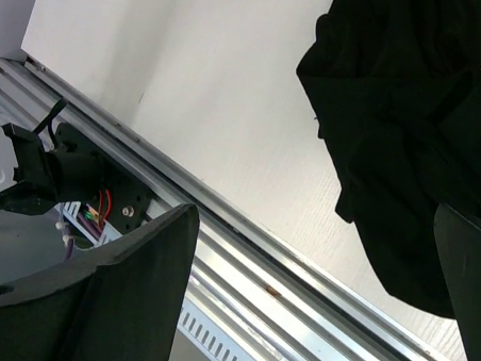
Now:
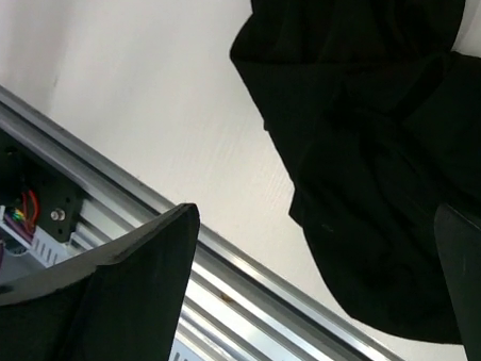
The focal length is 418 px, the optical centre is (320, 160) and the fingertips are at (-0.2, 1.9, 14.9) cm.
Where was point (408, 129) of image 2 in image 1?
[442, 131]
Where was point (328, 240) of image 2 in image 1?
[372, 222]
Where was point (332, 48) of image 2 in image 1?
[382, 67]
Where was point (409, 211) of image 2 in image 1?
[441, 201]
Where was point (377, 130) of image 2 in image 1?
[417, 130]
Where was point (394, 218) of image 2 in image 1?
[429, 206]
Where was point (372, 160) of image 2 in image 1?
[414, 154]
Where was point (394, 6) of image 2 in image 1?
[433, 35]
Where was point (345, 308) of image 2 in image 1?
[384, 285]
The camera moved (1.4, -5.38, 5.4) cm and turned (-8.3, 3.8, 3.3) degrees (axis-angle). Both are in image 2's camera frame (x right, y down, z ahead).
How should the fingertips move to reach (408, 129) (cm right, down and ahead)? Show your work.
In image 1: (442, 131)
Lens distortion: small
With the camera's turn undone = (442, 131) rotated by (8.3, -3.8, -3.3) degrees = (411, 64)
Parallax in y = 64 - 129 = -65 px
Pixels from centre = 64 - 160 = -96 px
Depth = (focal length · move down - pixels from centre · move ahead) / parallax = (418 · (-5.38) - (-96) · 5.4) / (-65) = (-2248.84 - (-518.4)) / (-65) = -1730.44 / (-65) = 26.6 cm
Right of the camera = (x - centre x) · depth / focal length = (408 - 320) · 26.6 / 418 = 5.6 cm
Down from the camera = (y - centre y) · depth / focal length = (129 - 160) · 26.6 / 418 = -2.0 cm
Offset = (right, down, depth) - fingertips = (5.6, -2.0, 26.6) - (-0.2, 1.9, 14.9) = (5.8, -3.9, 11.7) cm
Is that point where the fingertips would close? no
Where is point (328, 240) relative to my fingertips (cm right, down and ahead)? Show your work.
In image 1: (372, 222)
Lens distortion: small
With the camera's turn undone = (372, 222) rotated by (8.3, -3.8, -3.3) degrees = (345, 159)
Parallax in y = 159 - 240 = -81 px
Pixels from centre = 159 - 160 = -1 px
Depth = (focal length · move down - pixels from centre · move ahead) / parallax = (418 · (-5.38) - (-1) · 5.4) / (-81) = (-2248.84 - (-5.4)) / (-81) = -2243.44 / (-81) = 27.7 cm
Right of the camera = (x - centre x) · depth / focal length = (328 - 320) · 27.7 / 418 = 0.5 cm
Down from the camera = (y - centre y) · depth / focal length = (240 - 160) · 27.7 / 418 = 5.3 cm
Offset = (right, down, depth) - fingertips = (0.5, 5.3, 27.7) - (-0.2, 1.9, 14.9) = (0.7, 3.4, 12.8) cm
Is that point where the fingertips would close? no
